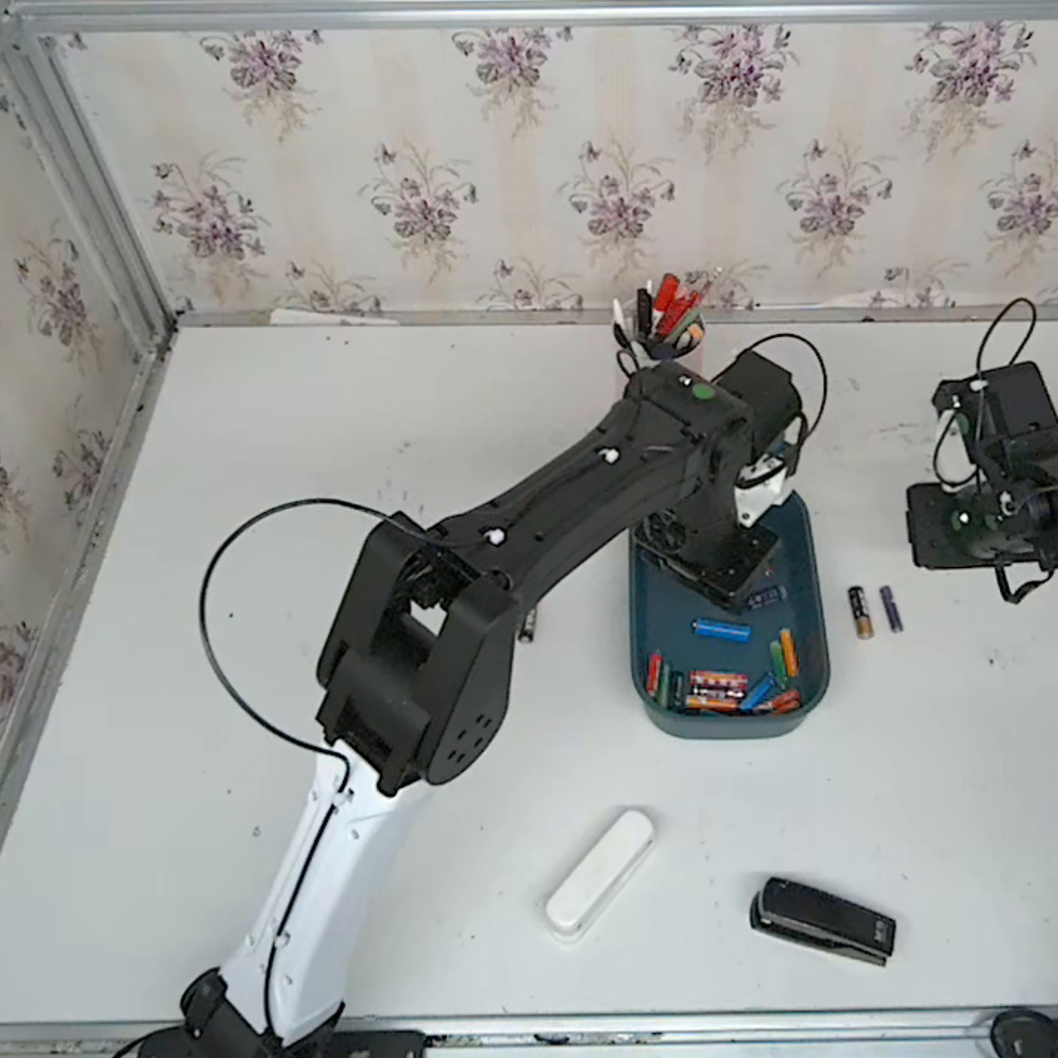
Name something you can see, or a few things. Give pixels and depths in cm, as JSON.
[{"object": "black stapler", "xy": [784, 907], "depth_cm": 79.7}, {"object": "white rectangular case", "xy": [621, 846], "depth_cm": 82.7}]
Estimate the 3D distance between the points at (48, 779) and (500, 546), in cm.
56.8
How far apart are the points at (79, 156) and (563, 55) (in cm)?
48.6
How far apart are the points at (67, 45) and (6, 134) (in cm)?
9.9
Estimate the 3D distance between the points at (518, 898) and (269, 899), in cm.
25.6
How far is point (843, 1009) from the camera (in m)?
0.787
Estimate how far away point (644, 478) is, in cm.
65.0
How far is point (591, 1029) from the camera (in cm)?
78.4
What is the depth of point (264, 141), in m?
1.090
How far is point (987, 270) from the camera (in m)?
1.242
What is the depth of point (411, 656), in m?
0.568
